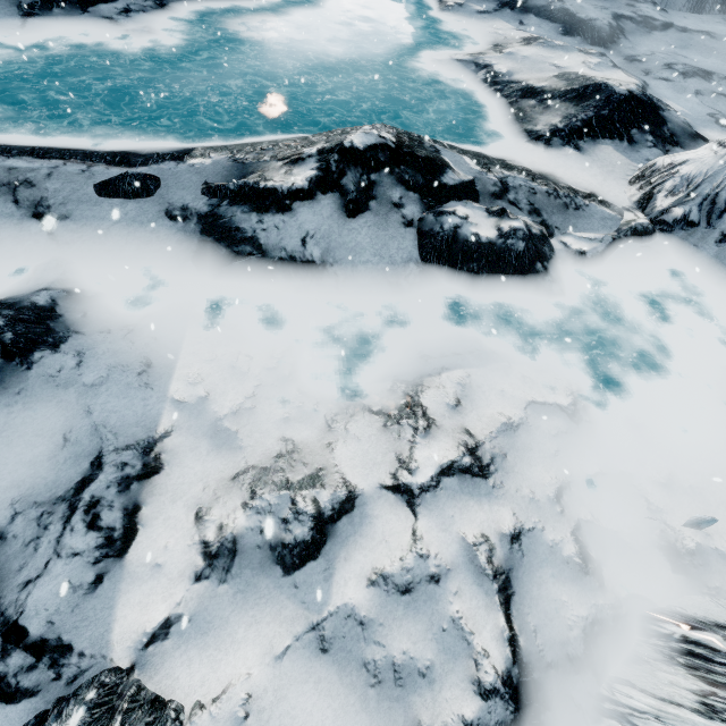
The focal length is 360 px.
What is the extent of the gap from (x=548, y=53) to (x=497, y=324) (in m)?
10.9

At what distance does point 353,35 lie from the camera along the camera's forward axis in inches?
468

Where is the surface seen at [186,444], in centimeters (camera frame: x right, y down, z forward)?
(-167, 77, 343)

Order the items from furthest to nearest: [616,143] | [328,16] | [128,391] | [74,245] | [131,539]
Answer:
[328,16]
[616,143]
[74,245]
[128,391]
[131,539]

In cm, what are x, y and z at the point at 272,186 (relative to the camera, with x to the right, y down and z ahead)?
(-129, -253, 520)

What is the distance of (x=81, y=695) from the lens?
2225 mm

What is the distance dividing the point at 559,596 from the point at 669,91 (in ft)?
47.6

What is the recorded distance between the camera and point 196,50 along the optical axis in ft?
30.9

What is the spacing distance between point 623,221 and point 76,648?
8807 mm

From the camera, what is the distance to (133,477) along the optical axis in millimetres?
3104

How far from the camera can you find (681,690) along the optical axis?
2.69m

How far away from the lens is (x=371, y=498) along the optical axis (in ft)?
10.5

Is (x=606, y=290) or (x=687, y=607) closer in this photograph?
(x=687, y=607)

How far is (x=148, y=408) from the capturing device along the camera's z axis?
3.54 meters

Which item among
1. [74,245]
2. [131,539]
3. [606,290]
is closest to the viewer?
[131,539]

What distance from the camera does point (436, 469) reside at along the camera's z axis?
10.9 feet

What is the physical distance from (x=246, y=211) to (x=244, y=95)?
536 cm

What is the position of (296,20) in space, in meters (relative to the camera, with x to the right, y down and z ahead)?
(-2.21, -11.37, 12.06)

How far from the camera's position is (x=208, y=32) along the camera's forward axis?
10242 mm

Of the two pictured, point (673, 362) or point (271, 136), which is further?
point (271, 136)

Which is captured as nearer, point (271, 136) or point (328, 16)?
point (271, 136)

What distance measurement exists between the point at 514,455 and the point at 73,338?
4802 millimetres

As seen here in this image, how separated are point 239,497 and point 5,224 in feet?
16.6
